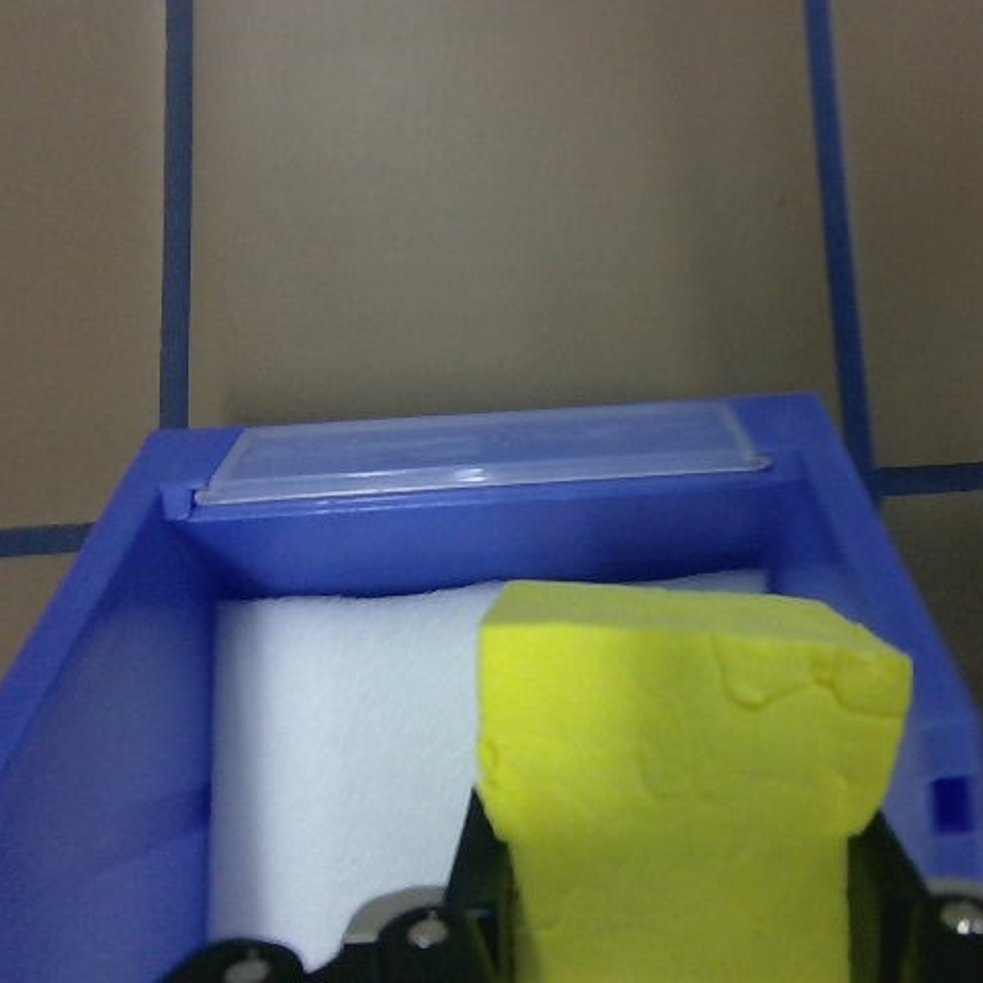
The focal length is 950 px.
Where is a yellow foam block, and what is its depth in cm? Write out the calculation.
Position in the image: (689, 748)
Edge pixels: (480, 782), (885, 782)
Apparent size = 885 - 480 = 405 px
Physical size: about 5.5 cm
Distance from the camera = focal length * physical size / apparent size = 950 * 5.5 / 405 = 12.9 cm
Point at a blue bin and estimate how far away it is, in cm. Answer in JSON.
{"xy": [68, 809], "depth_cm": 20.8}
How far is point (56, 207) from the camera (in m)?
0.332
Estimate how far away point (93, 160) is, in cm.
33.5
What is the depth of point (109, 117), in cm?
33.7
